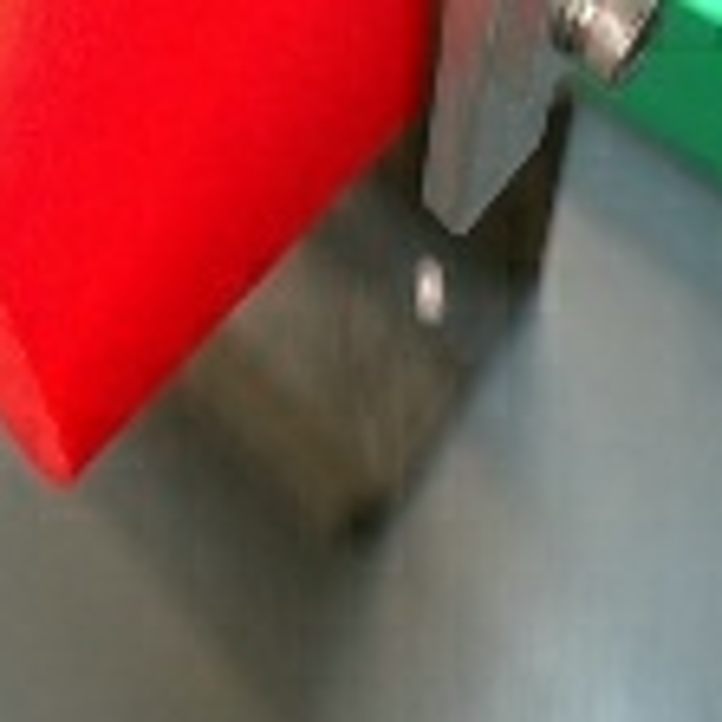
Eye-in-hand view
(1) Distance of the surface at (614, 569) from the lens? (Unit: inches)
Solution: 12 inches.
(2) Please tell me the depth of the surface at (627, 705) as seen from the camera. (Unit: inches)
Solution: 11 inches.
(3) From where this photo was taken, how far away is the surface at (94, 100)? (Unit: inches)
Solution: 4 inches.
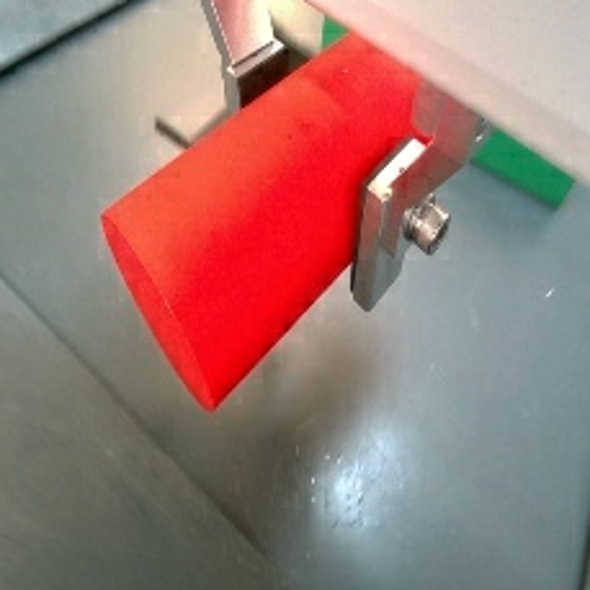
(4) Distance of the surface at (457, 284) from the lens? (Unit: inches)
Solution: 11 inches.
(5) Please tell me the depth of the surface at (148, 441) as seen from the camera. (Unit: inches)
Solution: 8 inches.
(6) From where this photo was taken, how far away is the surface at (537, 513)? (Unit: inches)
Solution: 8 inches.
